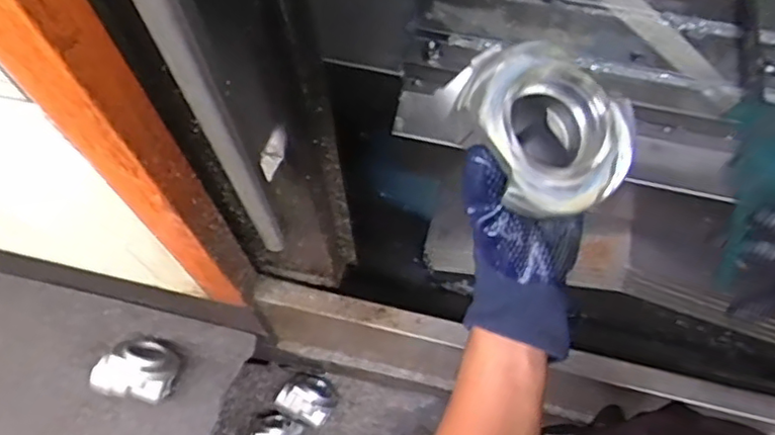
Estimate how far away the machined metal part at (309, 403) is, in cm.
138.2
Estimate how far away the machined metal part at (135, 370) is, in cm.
107.2
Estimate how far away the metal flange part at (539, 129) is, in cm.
40.8
